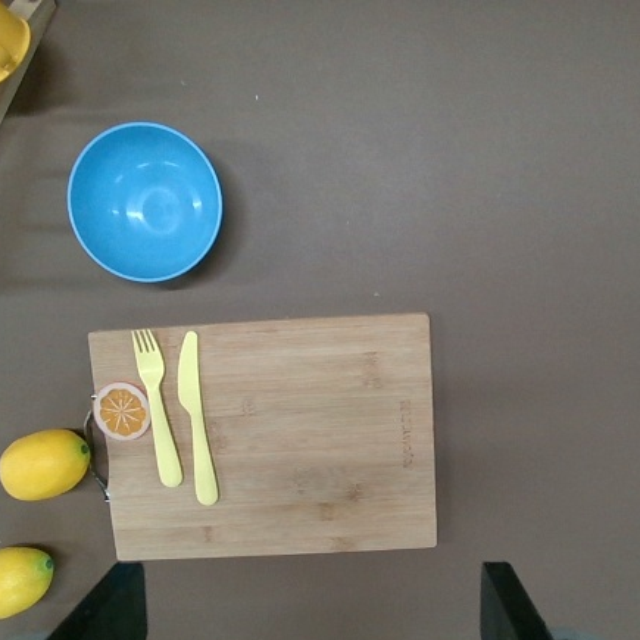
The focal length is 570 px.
Between the cutting board located at <318, 403> and the orange located at <121, 405>, the distance is 193 mm.
In reality, the orange located at <121, 405> is 53 mm wide.
Side to side, the width of the cutting board located at <318, 403> is about 324 mm.
The estimated depth of the orange located at <121, 405> from the camera is 557 mm.
Measured from the camera, the cutting board located at <318, 403> is 557 mm away.
